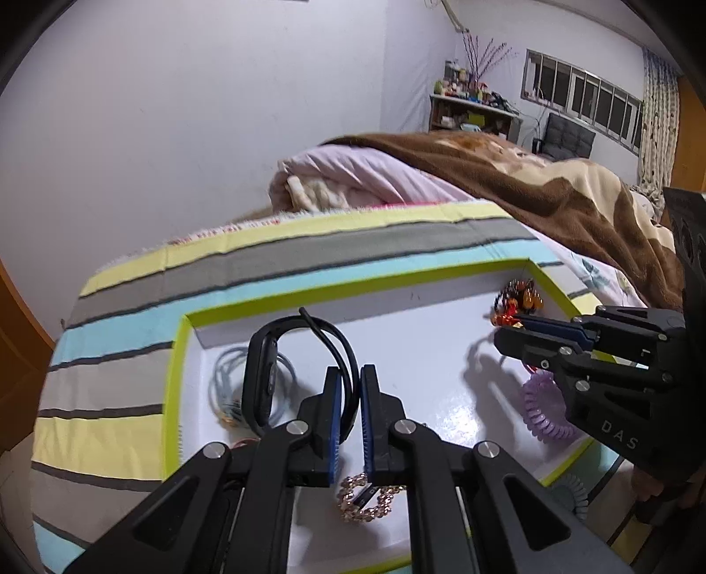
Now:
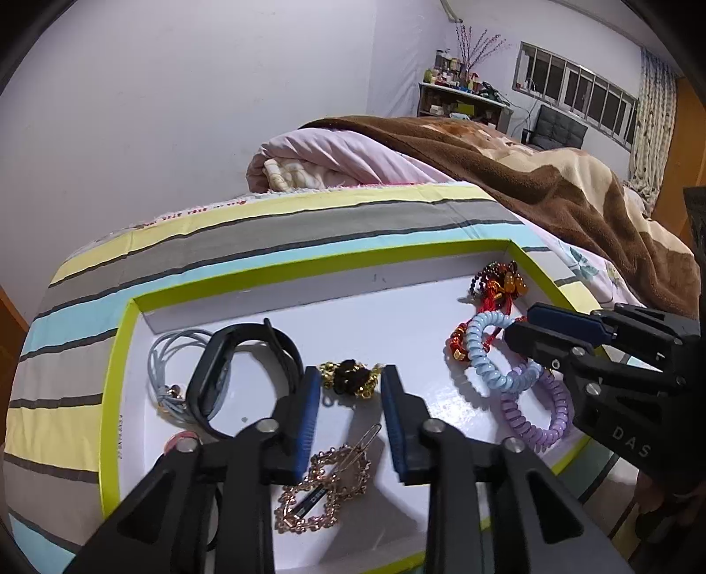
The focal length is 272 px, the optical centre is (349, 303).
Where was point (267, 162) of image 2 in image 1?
[290, 179]
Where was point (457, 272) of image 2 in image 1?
[482, 289]
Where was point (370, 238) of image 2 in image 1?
[402, 258]
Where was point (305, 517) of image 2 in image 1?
[363, 509]
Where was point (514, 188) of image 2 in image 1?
[528, 201]
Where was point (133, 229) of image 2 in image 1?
[168, 245]
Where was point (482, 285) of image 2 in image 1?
[504, 302]
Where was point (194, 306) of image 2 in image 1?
[248, 322]
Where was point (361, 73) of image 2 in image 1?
[373, 87]
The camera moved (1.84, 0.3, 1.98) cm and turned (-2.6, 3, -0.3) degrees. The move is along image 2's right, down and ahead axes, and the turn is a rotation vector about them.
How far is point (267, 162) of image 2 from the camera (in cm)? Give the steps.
Match in image 1: (290, 179)
Lens distortion: too large to triangulate
Depth by eye ≈ 49.7 cm
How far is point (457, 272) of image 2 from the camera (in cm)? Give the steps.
Match in image 1: (482, 289)
Lens distortion: too large to triangulate
Depth by eye ≈ 19.5 cm
